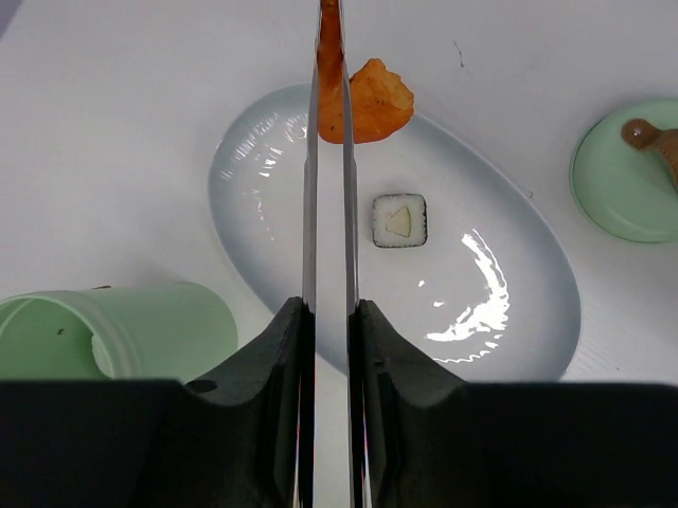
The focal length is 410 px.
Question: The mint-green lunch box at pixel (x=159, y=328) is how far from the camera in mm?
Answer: Approximately 267 millimeters.

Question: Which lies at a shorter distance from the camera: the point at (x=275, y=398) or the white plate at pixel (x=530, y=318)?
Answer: Going with the point at (x=275, y=398).

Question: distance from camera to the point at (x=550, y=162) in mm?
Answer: Approximately 325 millimeters.

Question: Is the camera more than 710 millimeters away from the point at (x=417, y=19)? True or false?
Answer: False

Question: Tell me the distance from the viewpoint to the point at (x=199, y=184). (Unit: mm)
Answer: It's 373 millimeters away.

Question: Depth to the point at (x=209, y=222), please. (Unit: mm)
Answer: It's about 371 millimeters away.

